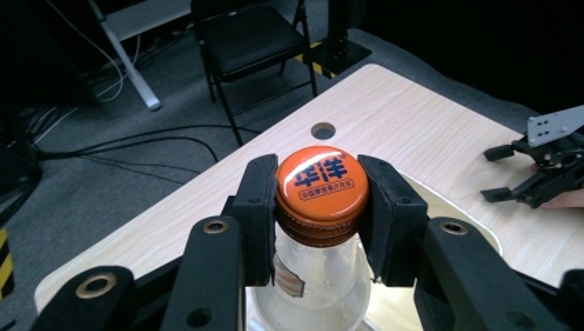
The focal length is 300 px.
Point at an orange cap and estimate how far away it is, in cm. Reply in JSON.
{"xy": [322, 186], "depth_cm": 9.0}
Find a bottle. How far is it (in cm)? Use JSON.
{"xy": [314, 298], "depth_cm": 11.2}
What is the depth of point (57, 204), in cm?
134.6
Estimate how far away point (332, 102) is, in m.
0.651
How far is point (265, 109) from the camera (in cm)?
159.6
